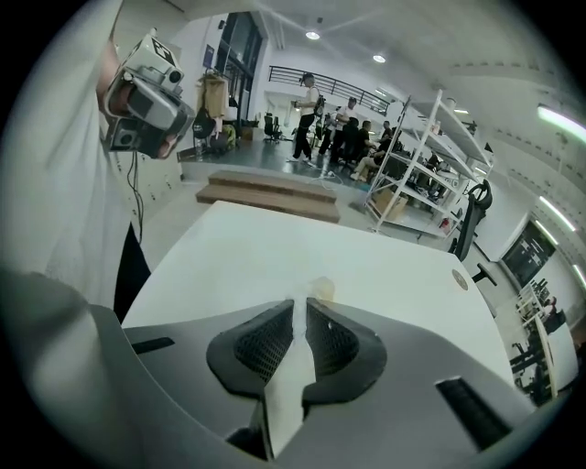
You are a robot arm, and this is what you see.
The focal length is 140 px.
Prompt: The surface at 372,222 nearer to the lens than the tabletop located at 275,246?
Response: nope

